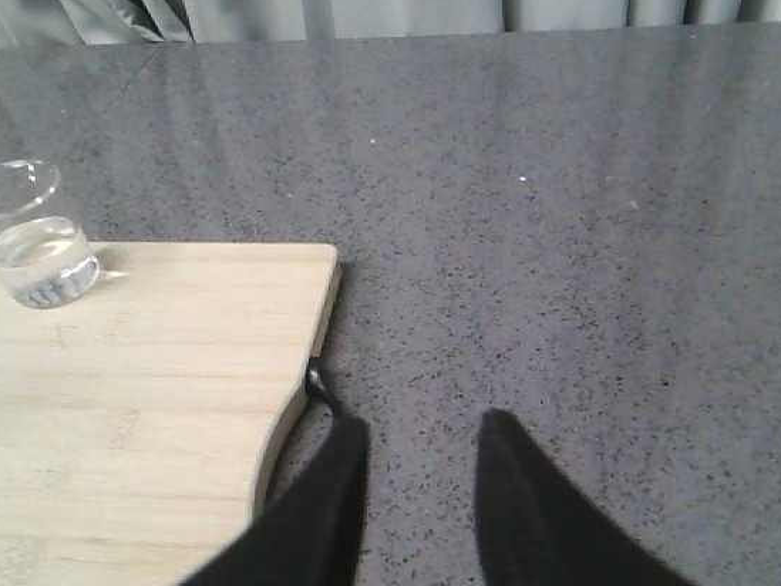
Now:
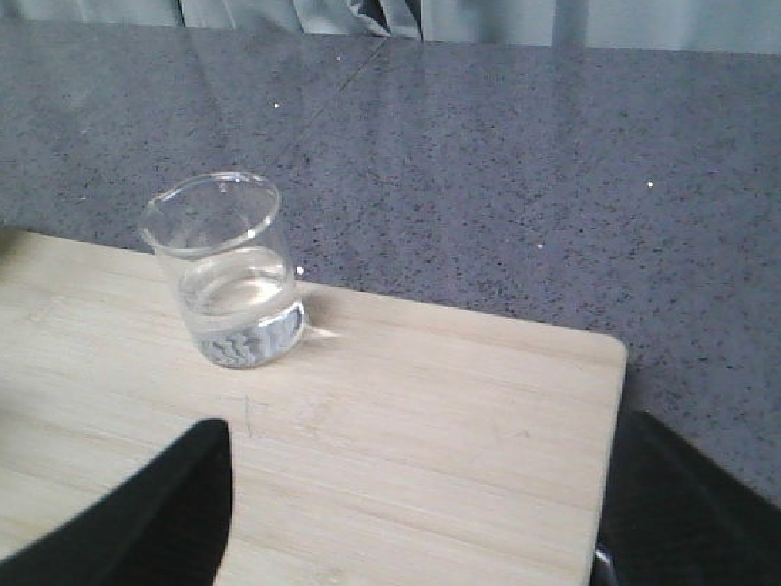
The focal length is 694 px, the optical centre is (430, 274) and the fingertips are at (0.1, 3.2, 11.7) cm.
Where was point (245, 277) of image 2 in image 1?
[44, 240]
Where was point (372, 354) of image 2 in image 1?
[153, 282]
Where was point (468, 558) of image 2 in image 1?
[225, 385]
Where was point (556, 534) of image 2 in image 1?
[282, 361]
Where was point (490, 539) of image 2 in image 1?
[239, 373]
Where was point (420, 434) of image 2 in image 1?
[191, 324]
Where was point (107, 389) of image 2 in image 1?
out of view
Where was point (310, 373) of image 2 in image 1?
[106, 301]
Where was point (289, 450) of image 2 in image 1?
[94, 351]
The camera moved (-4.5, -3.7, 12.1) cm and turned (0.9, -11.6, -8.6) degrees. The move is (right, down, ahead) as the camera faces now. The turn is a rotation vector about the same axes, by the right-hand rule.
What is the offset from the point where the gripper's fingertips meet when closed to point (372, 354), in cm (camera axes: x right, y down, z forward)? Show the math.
Match in image 1: (153, 282)
Lens distortion: small
With the camera's turn undone = (153, 282) rotated by (-0.9, 11.6, 8.6) degrees = (306, 263)
Parallax in y = 263 − 354 = -91 px
Pixels from centre = 263 − 274 = -11 px
Depth = (focal length × move down − pixels from centre × move ahead) ÷ parallax = (694 × (-3.7) − (-11) × 12.1) ÷ (-91) = (-2567.8 − (-133.1)) ÷ (-91) = -2434.7 ÷ (-91) = 26.8 cm
Right of the camera = (x − centre x) × depth ÷ focal length = (372 − 430) × 26.8 ÷ 694 = -2.2 cm
Down from the camera = (y − centre y) × depth ÷ focal length = (354 − 274) × 26.8 ÷ 694 = 3.1 cm
Offset = (right, down, depth) − fingertips = (-2.2, 3.1, 26.8) − (0.1, 3.2, 11.7) = (-2.3, -0.1, 15.1) cm
Between the fingers? no
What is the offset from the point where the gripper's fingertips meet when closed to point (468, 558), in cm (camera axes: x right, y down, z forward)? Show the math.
Match in image 1: (225, 385)
Lens distortion: small
With the camera's turn undone = (225, 385) rotated by (-0.9, 11.6, 8.6) degrees = (356, 371)
Parallax in y = 371 − 558 = -187 px
Pixels from centre = 371 − 274 = 97 px
Depth = (focal length × move down − pixels from centre × move ahead) ÷ parallax = (694 × (-3.7) − 97 × 12.1) ÷ (-187) = (-2567.8 − 1173.7) ÷ (-187) = -3741.5 ÷ (-187) = 20.0 cm
Right of the camera = (x − centre x) × depth ÷ focal length = (468 − 430) × 20.0 ÷ 694 = 1.1 cm
Down from the camera = (y − centre y) × depth ÷ focal length = (558 − 274) × 20.0 ÷ 694 = 8.2 cm
Offset = (right, down, depth) − fingertips = (1.1, 8.2, 20.0) − (0.1, 3.2, 11.7) = (1.0, 5.0, 8.3) cm
Between the fingers? no
